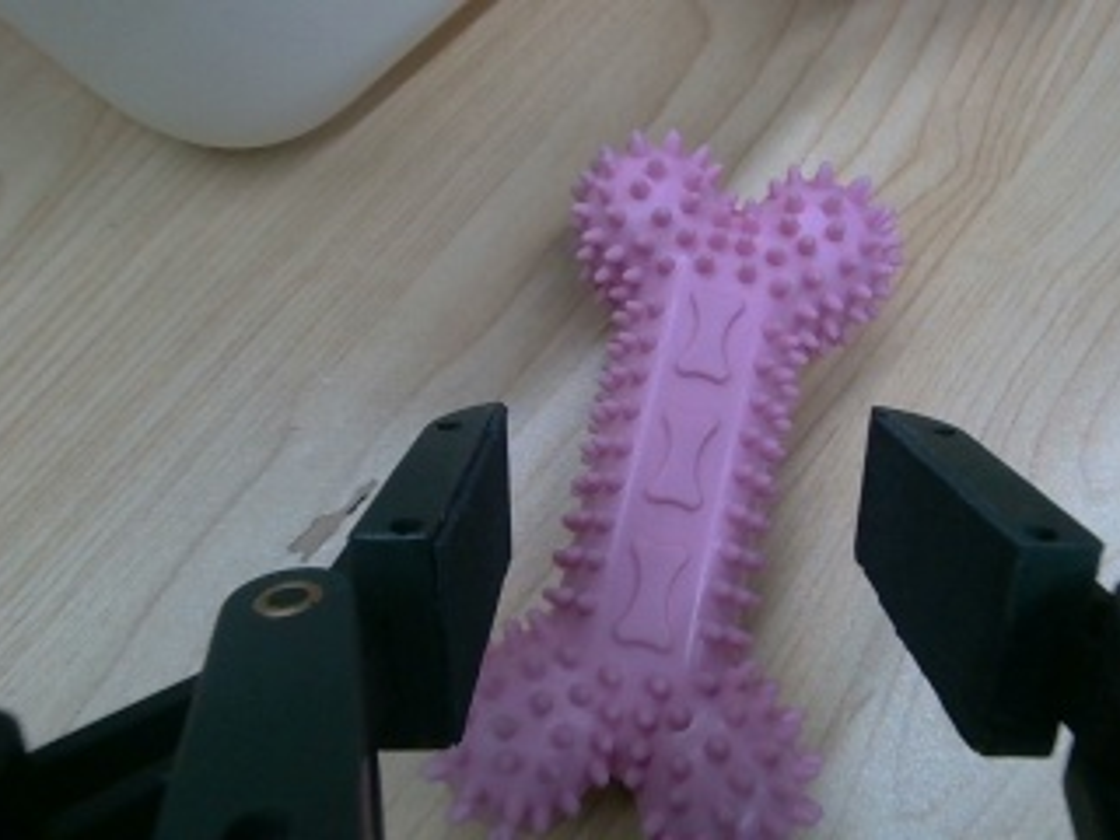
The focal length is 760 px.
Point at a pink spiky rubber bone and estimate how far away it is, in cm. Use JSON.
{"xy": [624, 691], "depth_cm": 10.2}
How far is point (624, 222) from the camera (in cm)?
12.6
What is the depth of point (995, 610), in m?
0.07
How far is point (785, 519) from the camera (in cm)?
14.0
